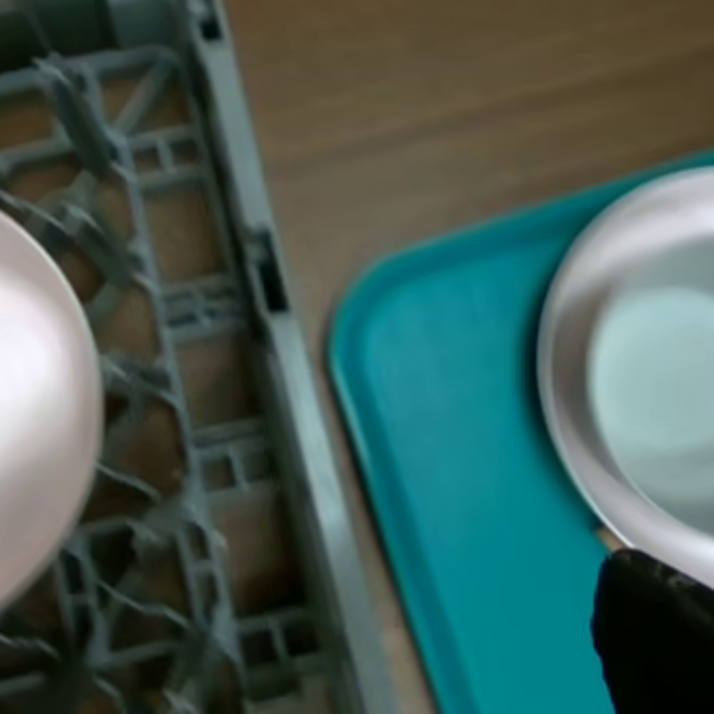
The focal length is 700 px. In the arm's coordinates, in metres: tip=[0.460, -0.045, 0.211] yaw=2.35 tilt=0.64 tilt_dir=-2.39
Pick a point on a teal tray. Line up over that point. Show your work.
Teal tray: pixel (485, 517)
Where the gripper would land: (253, 497)
Offset right in the picture ≈ 0.101 m
Offset up in the picture ≈ -0.009 m
Picture right, in the arm's axes = (cos(yaw), sin(yaw)) = (cos(2.35), sin(2.35)) = (-0.703, 0.711)
Picture up, in the arm's axes = (-sin(yaw), cos(yaw)) = (-0.711, -0.703)
Move = offset right × picture right + offset up × picture up = 0.101 × (-0.703, 0.711) + (-0.009) × (-0.711, -0.703) = (-0.065, 0.078) m
Target = tip + move = (0.460, -0.045) + (-0.065, 0.078) = (0.395, 0.033) m
Distance to move = √((-0.065)² + 0.078²) = 0.102 m
Lined up already (within 0.02 m)? 0.102 ≥ 0.02, so no
